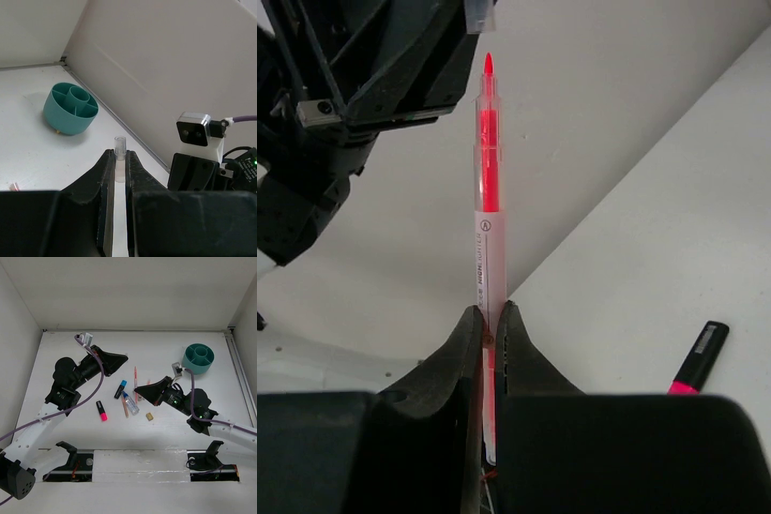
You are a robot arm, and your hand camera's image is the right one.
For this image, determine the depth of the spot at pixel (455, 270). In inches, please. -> It's 30.5 inches away.
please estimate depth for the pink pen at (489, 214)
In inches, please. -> 5.2 inches from the camera.
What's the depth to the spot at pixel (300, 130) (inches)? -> Roughly 10.4 inches from the viewpoint.
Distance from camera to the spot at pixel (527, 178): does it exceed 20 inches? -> Yes
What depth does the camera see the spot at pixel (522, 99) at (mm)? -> It's 700 millimeters away.
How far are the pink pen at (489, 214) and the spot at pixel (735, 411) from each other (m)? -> Roughly 0.104 meters in a straight line.
